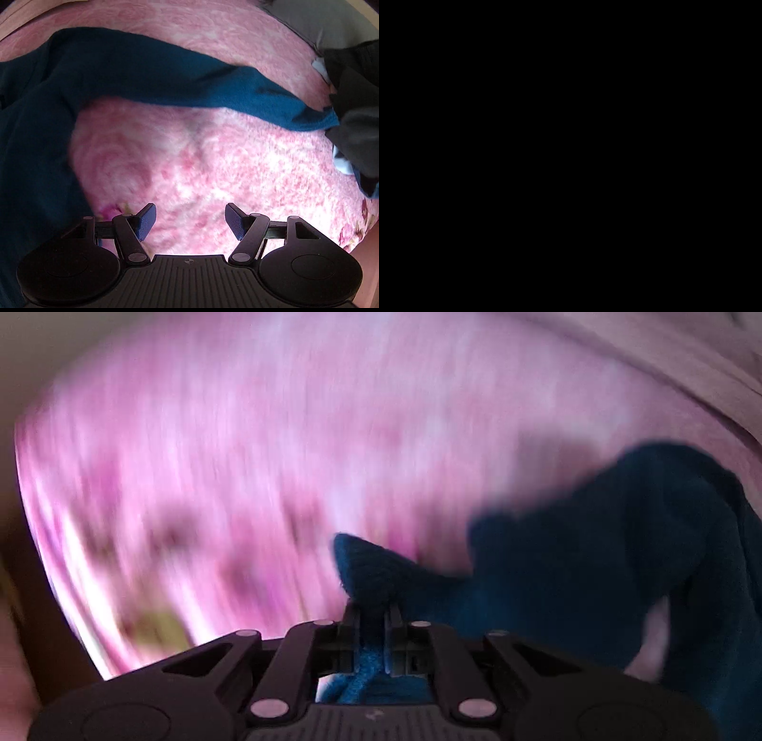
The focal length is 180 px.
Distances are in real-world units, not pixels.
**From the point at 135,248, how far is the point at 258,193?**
Estimated: 0.244 m.

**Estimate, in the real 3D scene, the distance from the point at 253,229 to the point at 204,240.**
About 0.170 m apart.

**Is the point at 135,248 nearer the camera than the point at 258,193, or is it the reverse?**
the point at 135,248

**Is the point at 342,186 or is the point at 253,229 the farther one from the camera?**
The point at 342,186 is more distant.

